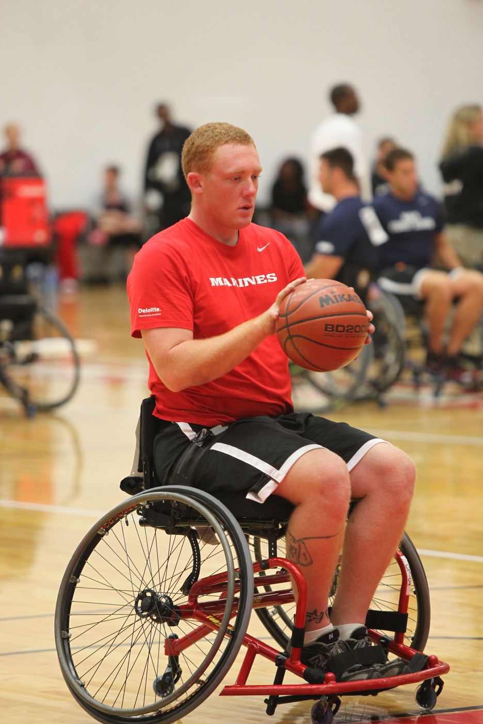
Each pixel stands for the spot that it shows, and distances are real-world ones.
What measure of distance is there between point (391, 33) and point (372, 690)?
27880 mm

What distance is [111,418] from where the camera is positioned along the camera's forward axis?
45.9 feet

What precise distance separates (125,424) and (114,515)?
8.34 meters

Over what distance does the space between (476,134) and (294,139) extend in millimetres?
14804

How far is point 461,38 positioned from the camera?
3325cm

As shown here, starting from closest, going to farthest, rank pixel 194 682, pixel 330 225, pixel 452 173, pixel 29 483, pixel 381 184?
1. pixel 194 682
2. pixel 29 483
3. pixel 330 225
4. pixel 452 173
5. pixel 381 184

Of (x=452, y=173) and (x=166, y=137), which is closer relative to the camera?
(x=452, y=173)

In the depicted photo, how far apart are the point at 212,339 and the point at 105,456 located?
6708 millimetres

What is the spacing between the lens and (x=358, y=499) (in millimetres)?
5320

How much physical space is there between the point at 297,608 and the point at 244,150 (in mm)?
1079

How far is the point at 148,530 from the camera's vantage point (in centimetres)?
900

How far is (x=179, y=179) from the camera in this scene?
25.6 m

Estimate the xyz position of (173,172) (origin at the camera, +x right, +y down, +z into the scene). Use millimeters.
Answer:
(-684, -1913, 25423)

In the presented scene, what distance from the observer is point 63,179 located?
30113 millimetres

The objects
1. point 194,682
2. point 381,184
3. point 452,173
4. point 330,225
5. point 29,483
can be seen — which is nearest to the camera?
point 194,682

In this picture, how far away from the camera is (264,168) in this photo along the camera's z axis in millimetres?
32969

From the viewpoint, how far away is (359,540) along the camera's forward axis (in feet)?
17.1

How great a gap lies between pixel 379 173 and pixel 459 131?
863cm

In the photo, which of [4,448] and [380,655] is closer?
[380,655]

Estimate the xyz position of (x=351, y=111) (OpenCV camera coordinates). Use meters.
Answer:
(0.74, -1.69, 17.03)

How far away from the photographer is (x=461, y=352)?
15092 millimetres

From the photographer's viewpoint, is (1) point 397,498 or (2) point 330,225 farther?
(2) point 330,225

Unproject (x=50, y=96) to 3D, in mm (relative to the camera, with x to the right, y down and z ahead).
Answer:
(-2232, -3111, 29551)
